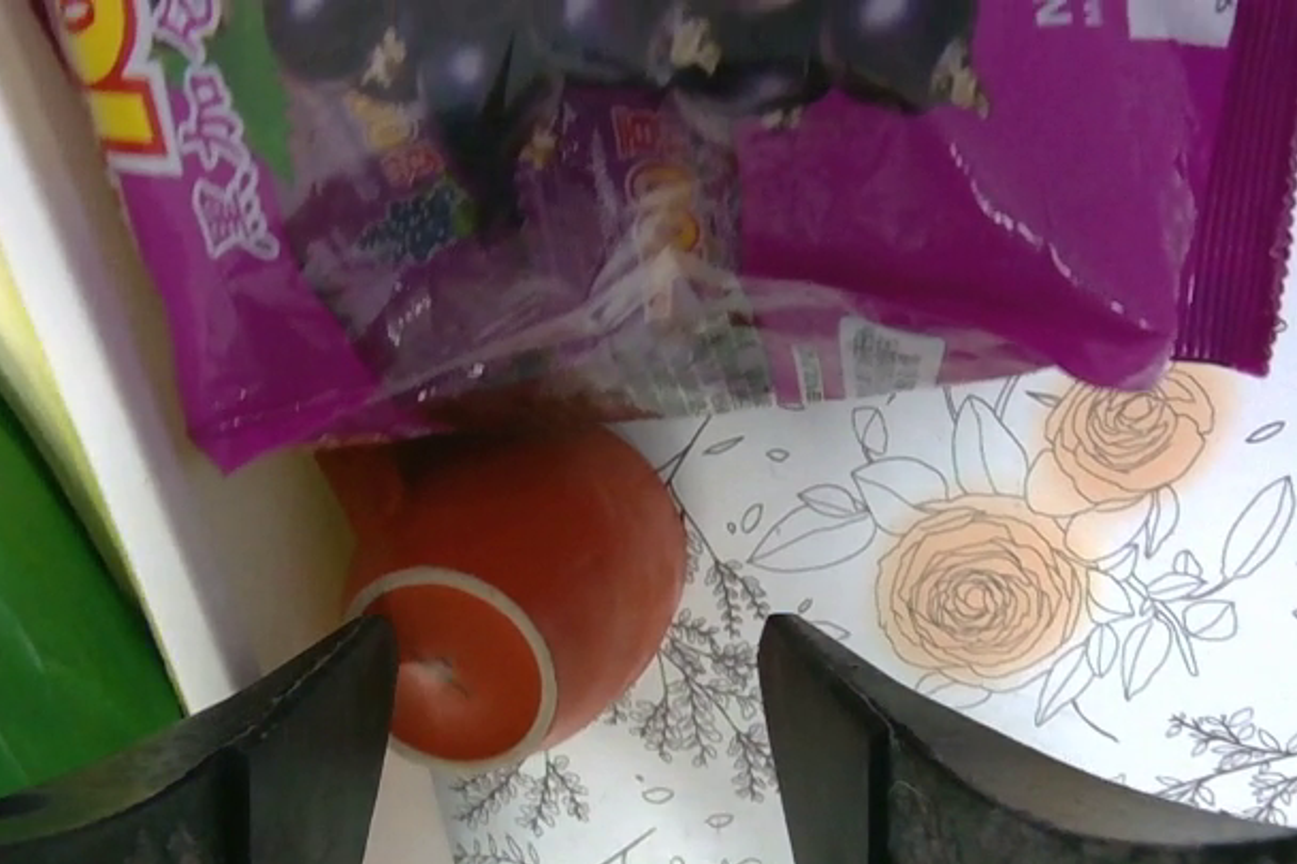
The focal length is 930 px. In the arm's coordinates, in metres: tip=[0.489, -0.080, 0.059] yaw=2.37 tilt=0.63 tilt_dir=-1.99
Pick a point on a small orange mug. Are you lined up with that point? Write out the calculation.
Small orange mug: pixel (517, 564)
Going straight down, the gripper lands at: (575, 635)
Offset right in the image: about -0.008 m
Offset up in the image: about 0.013 m
Image right, in the arm's axes = (cos(yaw), sin(yaw)) = (cos(2.37), sin(2.37)) = (-0.717, 0.697)
Image up, in the arm's axes = (-sin(yaw), cos(yaw)) = (-0.697, -0.717)
Move = offset right * image right + offset up * image up = -0.008 * (-0.717, 0.697) + 0.013 * (-0.697, -0.717) = (-0.003, -0.015) m
Goal = tip + move = (0.489, -0.080) + (-0.003, -0.015) = (0.486, -0.095) m
Length of the move = sqrt((-0.003)^2 + (-0.015)^2) = 0.015 m
Lined up (within 0.02 m)? 0.015 < 0.02, so yes
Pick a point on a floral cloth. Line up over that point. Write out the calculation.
Floral cloth: pixel (1159, 574)
Going straight down, the gripper lands at: (575, 635)
Offset right in the image: about 0.100 m
Offset up in the image: about 0.000 m
Image right, in the arm's axes = (cos(yaw), sin(yaw)) = (cos(2.37), sin(2.37)) = (-0.717, 0.697)
Image up, in the arm's axes = (-sin(yaw), cos(yaw)) = (-0.697, -0.717)
Move = offset right * image right + offset up * image up = 0.100 * (-0.717, 0.697) + 0.000 * (-0.697, -0.717) = (-0.072, 0.070) m
Goal = tip + move = (0.489, -0.080) + (-0.072, 0.070) = (0.417, -0.010) m
Length of the move = sqrt((-0.072)^2 + 0.070^2) = 0.100 m
Lined up before moving (within 0.02 m)? 0.100 >= 0.02, so no
